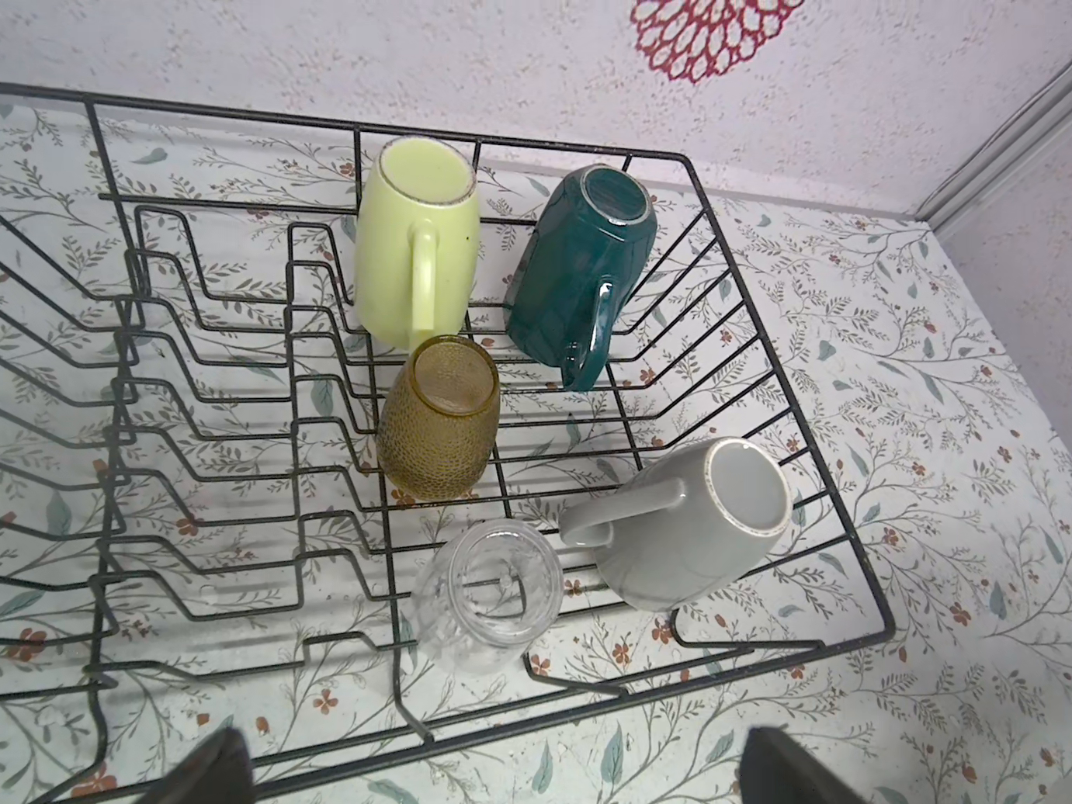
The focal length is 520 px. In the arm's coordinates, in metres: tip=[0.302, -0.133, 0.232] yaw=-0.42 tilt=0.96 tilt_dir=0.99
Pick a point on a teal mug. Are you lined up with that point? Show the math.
Teal mug: at (581, 266)
Going straight down, the gripper lands at: (403, 752)
Error right in the image ≈ 0.081 m
Error up in the image ≈ 0.251 m
Image right, in the arm's axes = (cos(yaw), sin(yaw)) = (cos(-0.42), sin(-0.42)) = (0.913, -0.408)
Image up, in the arm's axes = (-sin(yaw), cos(yaw)) = (0.408, 0.913)
Move = error right × image right + error up × image up = 0.081 × (0.913, -0.408) + 0.251 × (0.408, 0.913) = (0.176, 0.196) m
Target = tip + move = (0.302, -0.133) + (0.176, 0.196) = (0.478, 0.063) m
Distance to move = √(0.176² + 0.196²) = 0.263 m
Lined up (within 0.02 m)? 0.263 ≥ 0.02, so no
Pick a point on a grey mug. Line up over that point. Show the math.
Grey mug: at (690, 525)
Going straight down, the gripper lands at: (403, 752)
Error right in the image ≈ 0.131 m
Error up in the image ≈ 0.097 m
Image right, in the arm's axes = (cos(yaw), sin(yaw)) = (cos(-0.42), sin(-0.42)) = (0.913, -0.408)
Image up, in the arm's axes = (-sin(yaw), cos(yaw)) = (0.408, 0.913)
Move = error right × image right + error up × image up = 0.131 × (0.913, -0.408) + 0.097 × (0.408, 0.913) = (0.159, 0.035) m
Target = tip + move = (0.302, -0.133) + (0.159, 0.035) = (0.461, -0.098) m
Distance to move = √(0.159² + 0.035²) = 0.163 m
Lined up before the move (within 0.02 m)? 0.163 ≥ 0.02, so no
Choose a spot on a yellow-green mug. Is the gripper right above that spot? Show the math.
Yellow-green mug: at (417, 241)
Going straight down, the gripper lands at: (403, 752)
Error right in the image ≈ -0.020 m (measured parallel to the ground, though from here the point appears right of the landing spot)
Error up in the image ≈ 0.239 m
Image right, in the arm's axes = (cos(yaw), sin(yaw)) = (cos(-0.42), sin(-0.42)) = (0.913, -0.408)
Image up, in the arm's axes = (-sin(yaw), cos(yaw)) = (0.408, 0.913)
Move = error right × image right + error up × image up = -0.020 × (0.913, -0.408) + 0.239 × (0.408, 0.913) = (0.079, 0.226) m
Target = tip + move = (0.302, -0.133) + (0.079, 0.226) = (0.381, 0.093) m
Distance to move = √(0.079² + 0.226²) = 0.239 m
Lined up (within 0.02 m)? 0.239 ≥ 0.02, so no
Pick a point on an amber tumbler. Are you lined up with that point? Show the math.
Amber tumbler: at (440, 420)
Going straight down, the gripper lands at: (403, 752)
Error right in the image ≈ 0.000 m
Error up in the image ≈ 0.142 m
Image right, in the arm's axes = (cos(yaw), sin(yaw)) = (cos(-0.42), sin(-0.42)) = (0.913, -0.408)
Image up, in the arm's axes = (-sin(yaw), cos(yaw)) = (0.408, 0.913)
Move = error right × image right + error up × image up = 0.000 × (0.913, -0.408) + 0.142 × (0.408, 0.913) = (0.058, 0.130) m
Target = tip + move = (0.302, -0.133) + (0.058, 0.130) = (0.360, -0.003) m
Distance to move = √(0.058² + 0.130²) = 0.142 m
Lined up (within 0.02 m)? 0.142 ≥ 0.02, so no
